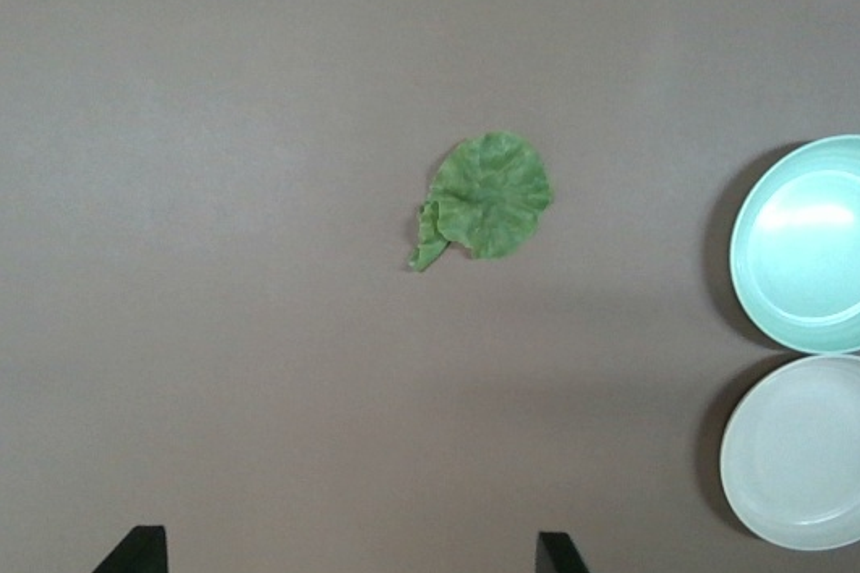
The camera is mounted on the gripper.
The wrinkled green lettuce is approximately 0.118 m in width.
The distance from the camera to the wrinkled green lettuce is 0.577 m.
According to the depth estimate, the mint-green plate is 0.585 m from the camera.
